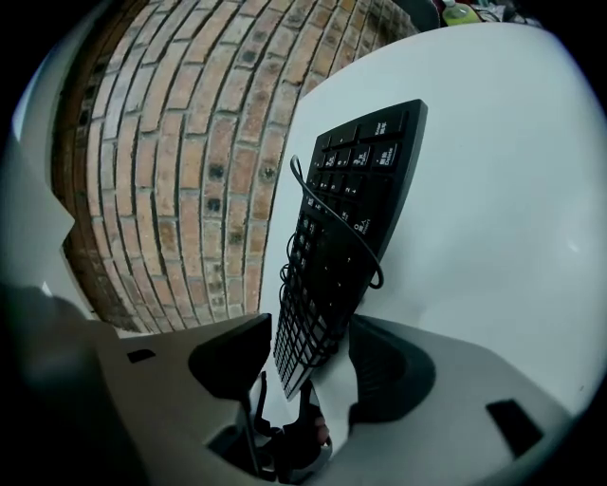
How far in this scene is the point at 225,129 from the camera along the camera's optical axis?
291 millimetres

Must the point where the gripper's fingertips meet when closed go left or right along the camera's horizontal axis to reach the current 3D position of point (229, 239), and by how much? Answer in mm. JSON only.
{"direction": "left", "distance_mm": 230}

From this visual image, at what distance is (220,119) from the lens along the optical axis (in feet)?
0.895

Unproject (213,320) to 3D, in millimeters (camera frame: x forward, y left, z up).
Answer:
(548, 403, -338)

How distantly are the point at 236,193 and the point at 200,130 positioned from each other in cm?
19.7

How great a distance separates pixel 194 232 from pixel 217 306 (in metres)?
0.328

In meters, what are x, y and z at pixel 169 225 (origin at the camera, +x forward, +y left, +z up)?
(0.332, 0.392, 0.057)

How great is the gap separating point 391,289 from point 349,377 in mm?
141

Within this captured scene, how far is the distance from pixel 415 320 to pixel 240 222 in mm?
456

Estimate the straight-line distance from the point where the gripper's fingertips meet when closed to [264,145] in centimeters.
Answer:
42.1

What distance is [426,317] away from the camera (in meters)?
0.095

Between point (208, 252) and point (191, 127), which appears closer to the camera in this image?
point (191, 127)

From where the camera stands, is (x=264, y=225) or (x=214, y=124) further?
(x=264, y=225)

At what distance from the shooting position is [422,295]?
0.100m

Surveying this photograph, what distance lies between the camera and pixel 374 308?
0.463ft

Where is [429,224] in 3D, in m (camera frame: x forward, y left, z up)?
(0.098, -0.103, 0.017)

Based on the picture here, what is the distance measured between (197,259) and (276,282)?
10.73 inches

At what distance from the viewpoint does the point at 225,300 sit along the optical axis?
527 millimetres

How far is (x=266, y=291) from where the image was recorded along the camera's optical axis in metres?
0.521

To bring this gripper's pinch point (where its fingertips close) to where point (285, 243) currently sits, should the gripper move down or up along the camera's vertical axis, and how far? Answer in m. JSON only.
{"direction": "up", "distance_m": 0.056}

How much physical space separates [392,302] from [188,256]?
0.532 meters

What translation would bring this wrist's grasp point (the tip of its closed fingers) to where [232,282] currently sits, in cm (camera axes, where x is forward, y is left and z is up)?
(39.9, 26.0, -8.7)

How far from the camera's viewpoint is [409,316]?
0.354ft

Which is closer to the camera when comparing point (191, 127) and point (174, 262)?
point (191, 127)

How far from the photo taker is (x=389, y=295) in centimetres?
12.8
